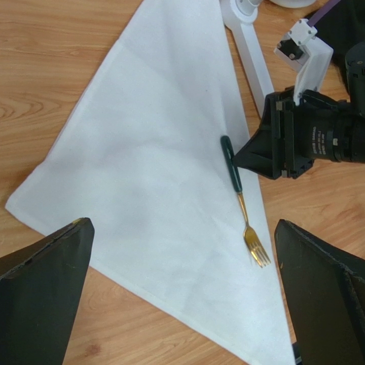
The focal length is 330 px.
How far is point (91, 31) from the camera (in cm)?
38.7
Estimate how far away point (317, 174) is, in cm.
57.3
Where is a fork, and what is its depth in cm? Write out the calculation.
Location: (245, 205)
Edges: (220, 139), (263, 267)
Size in pixels = √((263 − 220)² + (267 − 139)²) = 135 px
True size ≈ 19.7 cm
Distance = focal length × true size / size in pixels = 330 × 19.7 / 135 = 48.2 cm
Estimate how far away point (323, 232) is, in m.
0.57
